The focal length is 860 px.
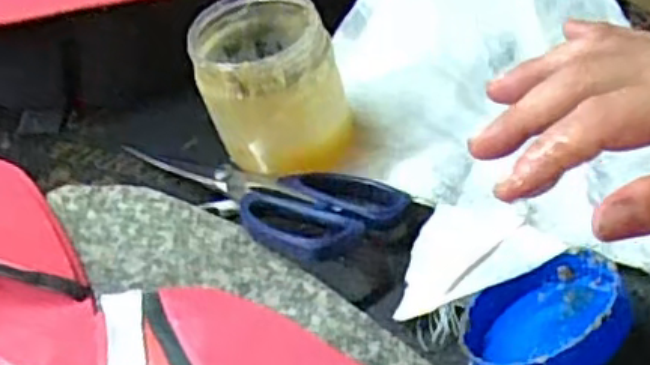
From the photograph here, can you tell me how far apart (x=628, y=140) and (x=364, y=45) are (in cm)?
32.8

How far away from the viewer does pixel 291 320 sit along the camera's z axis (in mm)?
404

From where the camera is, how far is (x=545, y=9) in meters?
0.565

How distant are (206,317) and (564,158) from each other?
19.6 centimetres

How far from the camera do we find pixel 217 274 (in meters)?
0.438

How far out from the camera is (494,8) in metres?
0.566

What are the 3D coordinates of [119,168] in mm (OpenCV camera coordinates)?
(-121, -7, 546)

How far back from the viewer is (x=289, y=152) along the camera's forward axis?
489mm

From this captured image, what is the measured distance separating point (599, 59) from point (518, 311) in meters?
0.134

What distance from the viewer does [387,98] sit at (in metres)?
0.553

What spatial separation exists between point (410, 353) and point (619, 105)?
154mm

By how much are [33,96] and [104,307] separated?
0.217 m

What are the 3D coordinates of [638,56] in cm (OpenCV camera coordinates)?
(11.3, -4.6, 30.4)

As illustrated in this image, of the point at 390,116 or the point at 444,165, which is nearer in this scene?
the point at 444,165

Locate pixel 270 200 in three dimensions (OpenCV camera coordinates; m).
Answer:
(-0.028, 0.010, 0.466)

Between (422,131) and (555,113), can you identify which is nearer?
(555,113)

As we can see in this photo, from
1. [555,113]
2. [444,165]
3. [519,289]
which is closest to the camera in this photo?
[555,113]

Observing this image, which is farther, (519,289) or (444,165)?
(444,165)

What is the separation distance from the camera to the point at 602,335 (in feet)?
1.093

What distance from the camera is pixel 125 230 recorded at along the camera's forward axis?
476 mm

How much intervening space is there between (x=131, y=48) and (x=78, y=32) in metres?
0.031

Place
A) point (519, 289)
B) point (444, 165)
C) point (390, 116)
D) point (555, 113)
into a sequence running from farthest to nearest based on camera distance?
point (390, 116) → point (444, 165) → point (519, 289) → point (555, 113)

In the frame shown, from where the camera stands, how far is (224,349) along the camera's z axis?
0.391m
